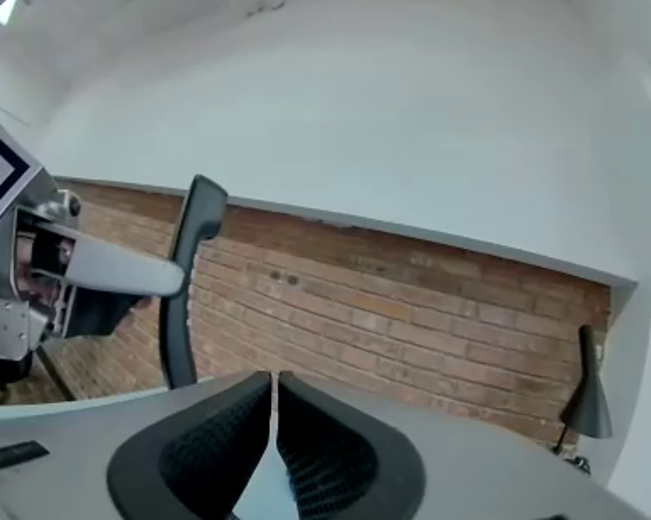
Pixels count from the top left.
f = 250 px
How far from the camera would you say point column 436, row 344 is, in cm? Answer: 72.6cm
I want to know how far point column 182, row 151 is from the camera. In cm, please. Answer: 99.0cm
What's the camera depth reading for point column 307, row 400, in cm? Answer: 8.5cm
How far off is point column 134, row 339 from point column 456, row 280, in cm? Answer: 132.6cm
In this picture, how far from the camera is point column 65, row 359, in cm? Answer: 106.1cm
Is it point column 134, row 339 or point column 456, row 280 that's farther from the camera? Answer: point column 134, row 339
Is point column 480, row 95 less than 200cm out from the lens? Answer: yes
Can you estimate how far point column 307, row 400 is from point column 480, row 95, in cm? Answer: 103.3cm
